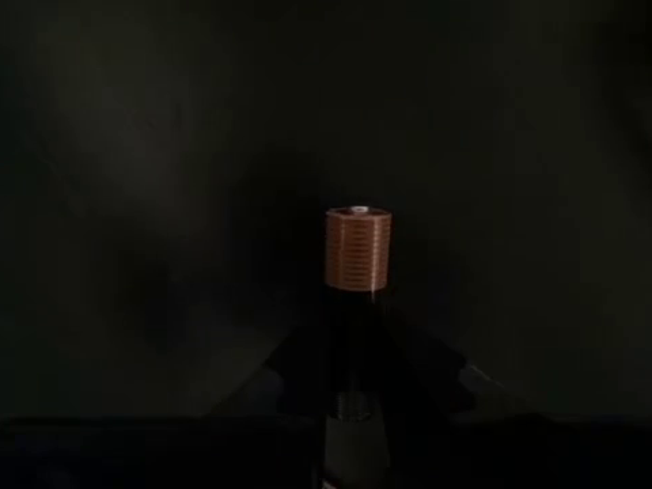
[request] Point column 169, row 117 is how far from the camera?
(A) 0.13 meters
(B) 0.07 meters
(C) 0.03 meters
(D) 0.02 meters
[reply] A
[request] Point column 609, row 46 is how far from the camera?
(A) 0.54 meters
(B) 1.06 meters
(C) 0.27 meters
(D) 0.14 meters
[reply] D
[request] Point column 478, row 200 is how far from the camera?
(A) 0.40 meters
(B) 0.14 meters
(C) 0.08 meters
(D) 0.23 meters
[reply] B
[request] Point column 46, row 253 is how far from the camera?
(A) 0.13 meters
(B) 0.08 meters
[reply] A
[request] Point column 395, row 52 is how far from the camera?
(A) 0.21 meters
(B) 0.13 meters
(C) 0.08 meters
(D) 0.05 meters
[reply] B
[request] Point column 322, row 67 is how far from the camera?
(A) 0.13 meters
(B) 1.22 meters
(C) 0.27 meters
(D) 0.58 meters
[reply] A
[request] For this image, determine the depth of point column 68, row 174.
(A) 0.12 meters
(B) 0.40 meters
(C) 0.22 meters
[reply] A
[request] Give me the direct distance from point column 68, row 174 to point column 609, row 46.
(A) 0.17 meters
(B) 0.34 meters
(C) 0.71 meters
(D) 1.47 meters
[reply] A
